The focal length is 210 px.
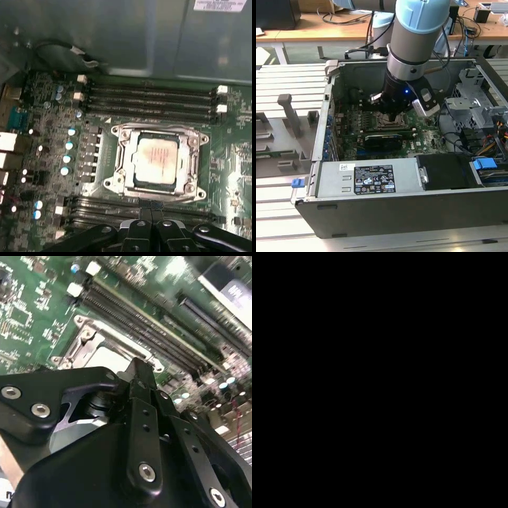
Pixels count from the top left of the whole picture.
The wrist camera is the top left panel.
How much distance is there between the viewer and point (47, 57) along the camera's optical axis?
221mm

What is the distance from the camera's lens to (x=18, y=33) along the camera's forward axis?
0.188 metres

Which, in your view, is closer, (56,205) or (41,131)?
(56,205)

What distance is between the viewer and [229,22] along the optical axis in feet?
0.467

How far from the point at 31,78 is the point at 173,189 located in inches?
8.04

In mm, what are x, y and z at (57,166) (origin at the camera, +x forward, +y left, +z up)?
(229, 72, -44)

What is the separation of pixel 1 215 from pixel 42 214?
0.043m

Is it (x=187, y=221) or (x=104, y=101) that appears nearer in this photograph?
(x=187, y=221)

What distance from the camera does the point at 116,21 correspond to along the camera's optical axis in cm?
16.1

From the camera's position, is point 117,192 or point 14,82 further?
point 14,82

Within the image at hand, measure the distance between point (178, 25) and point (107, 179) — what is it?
0.508 feet

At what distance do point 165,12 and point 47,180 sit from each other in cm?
19.4

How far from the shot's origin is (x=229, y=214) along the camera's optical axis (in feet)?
0.648

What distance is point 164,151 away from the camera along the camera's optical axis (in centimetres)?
21.1

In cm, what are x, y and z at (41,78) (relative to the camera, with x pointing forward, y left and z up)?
(25.6, 10.0, 5.7)

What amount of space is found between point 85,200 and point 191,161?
0.114m

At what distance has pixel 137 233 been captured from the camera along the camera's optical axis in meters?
0.104

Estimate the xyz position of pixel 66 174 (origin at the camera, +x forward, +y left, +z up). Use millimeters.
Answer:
(225, 62, -52)

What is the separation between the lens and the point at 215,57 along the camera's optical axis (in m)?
0.186

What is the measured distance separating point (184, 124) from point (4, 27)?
186 millimetres

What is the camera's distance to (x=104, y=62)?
227mm
